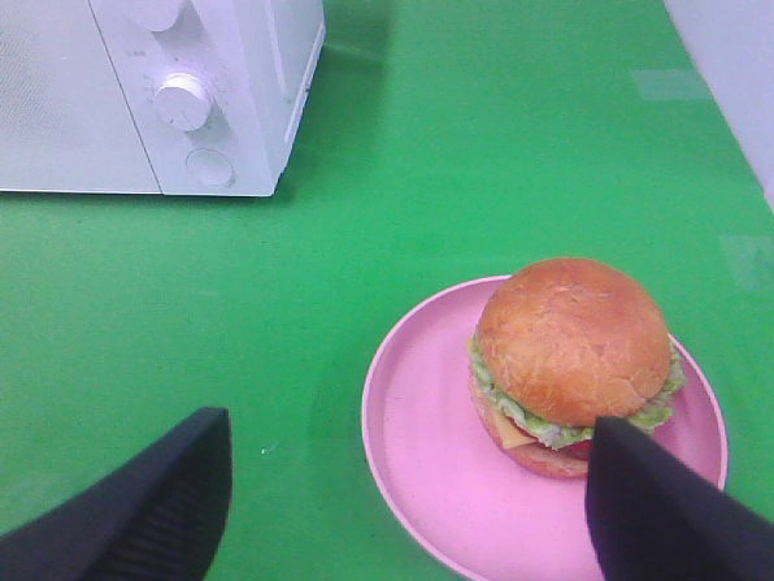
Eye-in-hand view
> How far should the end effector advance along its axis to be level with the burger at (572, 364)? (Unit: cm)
Looks like 16.5 cm.
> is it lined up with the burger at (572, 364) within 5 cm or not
no
